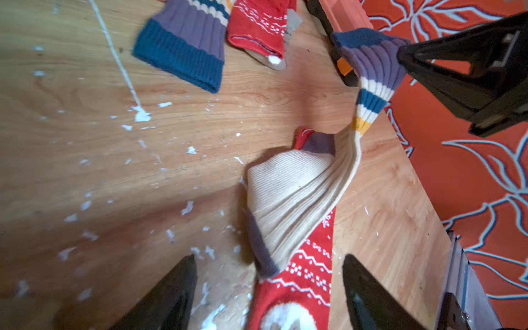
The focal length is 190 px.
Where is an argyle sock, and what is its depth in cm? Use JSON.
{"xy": [180, 38], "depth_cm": 17.7}
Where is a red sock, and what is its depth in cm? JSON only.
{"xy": [257, 21], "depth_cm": 25.0}
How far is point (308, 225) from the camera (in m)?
0.151
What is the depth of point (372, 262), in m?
0.235
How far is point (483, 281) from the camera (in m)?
0.434
